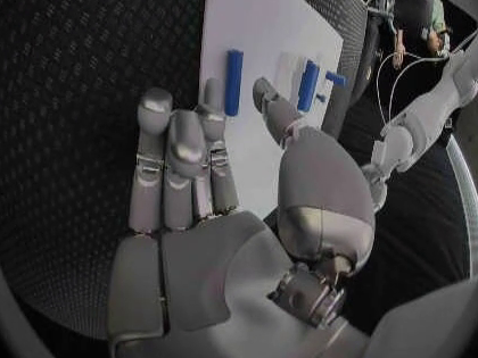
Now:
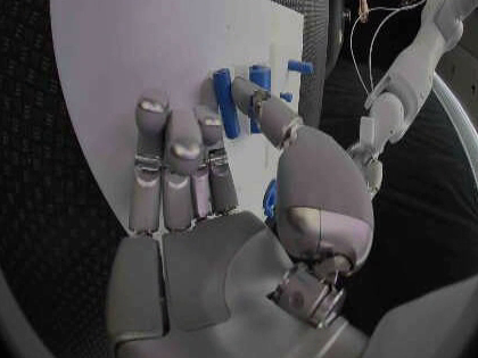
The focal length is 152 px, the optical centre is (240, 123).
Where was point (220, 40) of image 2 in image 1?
[290, 33]
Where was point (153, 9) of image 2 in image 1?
out of view
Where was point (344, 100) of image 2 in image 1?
[361, 136]
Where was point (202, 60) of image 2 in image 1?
[278, 41]
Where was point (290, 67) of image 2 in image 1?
[327, 76]
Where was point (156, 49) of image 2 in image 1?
[258, 19]
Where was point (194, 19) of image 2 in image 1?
[280, 12]
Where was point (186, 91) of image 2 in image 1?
[265, 56]
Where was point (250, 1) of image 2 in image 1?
[311, 15]
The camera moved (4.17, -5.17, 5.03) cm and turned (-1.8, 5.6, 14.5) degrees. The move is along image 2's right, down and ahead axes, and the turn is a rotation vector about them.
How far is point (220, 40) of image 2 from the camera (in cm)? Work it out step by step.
In image 1: (290, 33)
Lens distortion: too large to triangulate
Depth by eye ≈ 13.9 cm
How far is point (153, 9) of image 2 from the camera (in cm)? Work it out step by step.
In image 1: out of view, so can't triangulate
Depth by eye ≈ 8.6 cm
